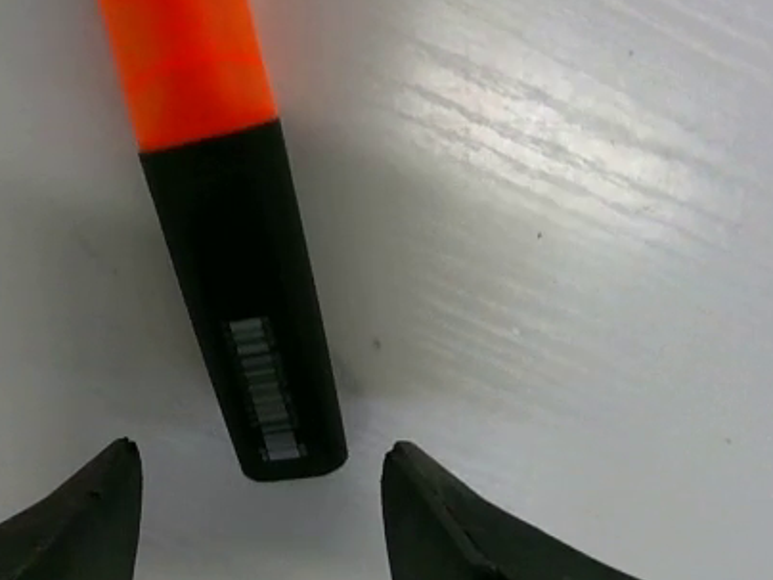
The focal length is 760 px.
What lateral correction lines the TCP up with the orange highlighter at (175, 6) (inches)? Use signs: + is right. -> -0.5
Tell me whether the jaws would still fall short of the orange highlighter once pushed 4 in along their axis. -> No
